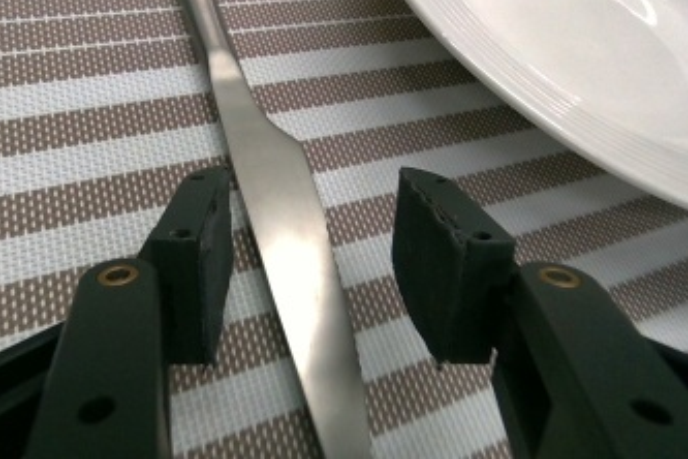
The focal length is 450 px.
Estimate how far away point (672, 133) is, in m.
0.15
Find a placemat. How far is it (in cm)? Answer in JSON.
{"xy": [60, 129], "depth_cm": 12.0}
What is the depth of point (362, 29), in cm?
16.0
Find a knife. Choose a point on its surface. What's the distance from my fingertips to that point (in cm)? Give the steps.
Where the fingertips would meet: at (305, 191), depth ≈ 10.8 cm
Knife: at (267, 158), depth ≈ 12.4 cm
Forward = object depth - fingertip depth = 12.4 - 10.8 = 1.6 cm
Right of the fingertips ≈ -1.0 cm
Down from the fingertips ≈ -1.0 cm
Straight-line distance = √(forward² + right² + down²) = √(1.6² + (-1.0)² + (-1.0)²) = 2.1 cm
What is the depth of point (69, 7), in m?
0.14
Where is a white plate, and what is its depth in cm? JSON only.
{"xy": [587, 38], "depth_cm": 17.3}
